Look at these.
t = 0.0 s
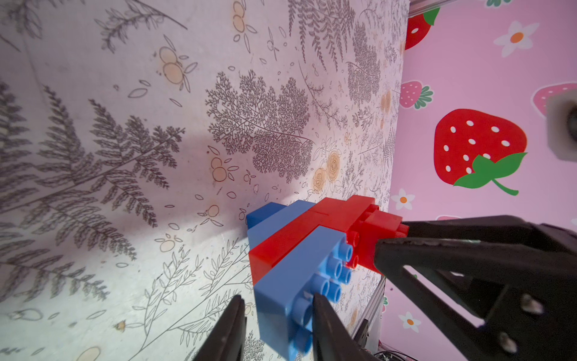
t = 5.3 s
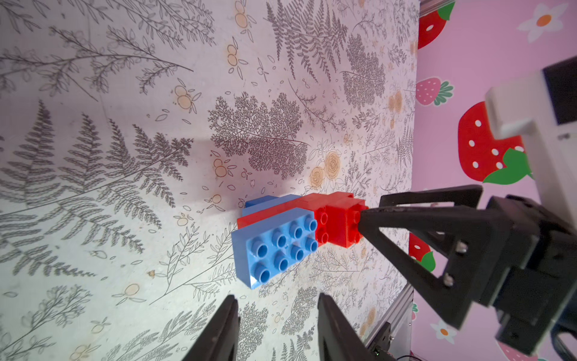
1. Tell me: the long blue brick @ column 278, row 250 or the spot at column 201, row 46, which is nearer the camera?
Going with the long blue brick @ column 278, row 250.
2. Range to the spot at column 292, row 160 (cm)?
25.0cm.
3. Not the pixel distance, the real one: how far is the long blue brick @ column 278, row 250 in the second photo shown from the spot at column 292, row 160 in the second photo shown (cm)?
~13.6cm
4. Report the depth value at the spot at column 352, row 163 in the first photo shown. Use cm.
The spot at column 352, row 163 in the first photo shown sits about 33.4cm away.
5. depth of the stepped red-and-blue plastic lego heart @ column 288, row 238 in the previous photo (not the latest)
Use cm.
The depth is 12.1cm.
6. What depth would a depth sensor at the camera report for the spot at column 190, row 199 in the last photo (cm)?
Depth: 17.3cm.
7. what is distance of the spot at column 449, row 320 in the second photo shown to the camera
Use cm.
11.9cm or so.
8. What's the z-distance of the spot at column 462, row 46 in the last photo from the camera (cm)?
The depth is 49.2cm.
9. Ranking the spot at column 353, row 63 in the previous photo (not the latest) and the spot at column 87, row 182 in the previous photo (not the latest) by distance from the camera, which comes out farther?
The spot at column 353, row 63 in the previous photo (not the latest), by depth.
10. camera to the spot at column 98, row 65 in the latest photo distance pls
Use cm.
That's 12.9cm.
